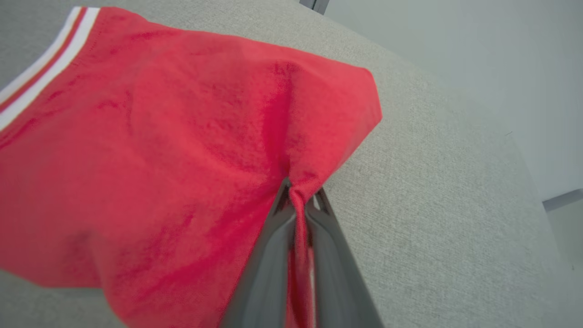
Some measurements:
From the camera, how far is pixel (x=50, y=25) in millimeters? -> 165
What's the as-the-crow-flies distance from pixel (x=507, y=251) to pixel (x=231, y=130) in millimeters? -> 266
Which one is farther, camera-wise: pixel (x=293, y=31) or pixel (x=91, y=290)? -> pixel (x=293, y=31)
Measure how far pixel (x=172, y=279) and pixel (x=91, y=290) are from each other. (in millimeters) -> 44
What's the depth to pixel (x=110, y=143) in millimeters? -> 124
Compute the depth of pixel (x=231, y=130) in camera coordinates. (in millimeters) -> 145
